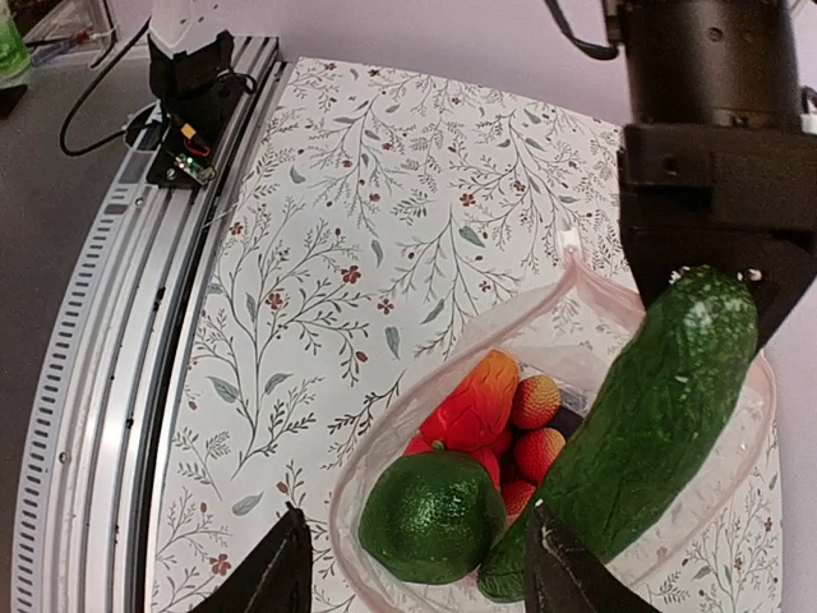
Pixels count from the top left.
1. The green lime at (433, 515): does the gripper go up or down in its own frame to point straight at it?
Shift down.
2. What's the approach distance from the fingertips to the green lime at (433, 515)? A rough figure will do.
That'd be 0.05 m.
